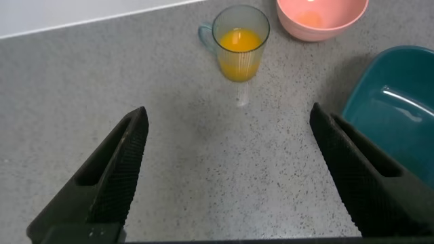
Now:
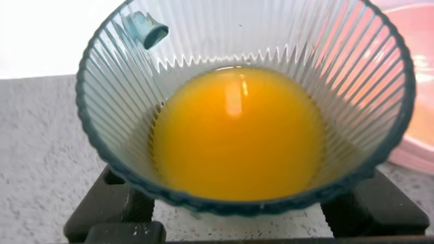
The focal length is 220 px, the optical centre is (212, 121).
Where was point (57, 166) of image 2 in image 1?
[132, 76]
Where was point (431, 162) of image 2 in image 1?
[311, 35]
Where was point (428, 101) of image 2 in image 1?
[319, 12]
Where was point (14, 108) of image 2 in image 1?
[72, 49]
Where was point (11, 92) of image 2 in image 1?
[59, 38]
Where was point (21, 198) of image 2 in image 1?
[120, 95]
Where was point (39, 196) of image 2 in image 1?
[131, 92]
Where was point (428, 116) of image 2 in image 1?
[319, 19]
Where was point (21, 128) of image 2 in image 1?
[89, 60]
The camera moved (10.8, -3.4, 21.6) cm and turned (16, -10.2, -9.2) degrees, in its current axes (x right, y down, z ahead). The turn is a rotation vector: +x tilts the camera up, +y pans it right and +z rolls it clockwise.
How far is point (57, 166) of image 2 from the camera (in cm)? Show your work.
Same point in image 1: (132, 76)
Lens distortion: small
Without the rotation = (132, 76) rotated by (-16, 10.2, 9.2) degrees = (178, 130)
Disparity in x = 178 − 57 = 121 px
Pixels from centre = 178 − 212 = -34 px
Depth = (focal length × move right − pixels from centre × move ahead) ÷ disparity = (220 × 10.8 − (-34) × 21.6) ÷ 121 = (2376 − (-734.4)) ÷ 121 = 3110.4 ÷ 121 = 25.7 cm
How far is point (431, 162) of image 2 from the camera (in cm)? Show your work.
Same point in image 1: (311, 35)
Lens distortion: small
Without the rotation = (311, 35) rotated by (-16, 10.2, 9.2) degrees = (363, 115)
Disparity in x = 363 − 431 = -68 px
Pixels from centre = 363 − 212 = 151 px
Depth = (focal length × move right − pixels from centre × move ahead) ÷ disparity = (220 × 10.8 − 151 × 21.6) ÷ (-68) = (2376 − 3261.6) ÷ (-68) = -885.6 ÷ (-68) = 13.0 cm
